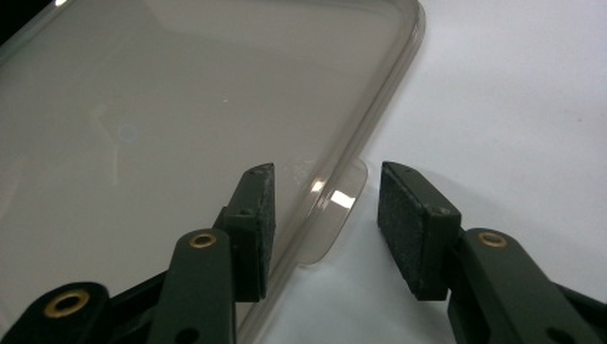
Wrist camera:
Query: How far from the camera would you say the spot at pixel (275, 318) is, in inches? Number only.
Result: 4.1
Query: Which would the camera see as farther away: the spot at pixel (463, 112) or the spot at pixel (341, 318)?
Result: spot at pixel (463, 112)
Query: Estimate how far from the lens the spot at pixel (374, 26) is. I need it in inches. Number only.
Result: 5.9
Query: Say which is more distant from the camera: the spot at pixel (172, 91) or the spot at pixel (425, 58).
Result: spot at pixel (172, 91)
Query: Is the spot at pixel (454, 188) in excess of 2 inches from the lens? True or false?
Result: true
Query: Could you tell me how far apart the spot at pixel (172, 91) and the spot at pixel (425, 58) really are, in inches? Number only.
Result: 5.2
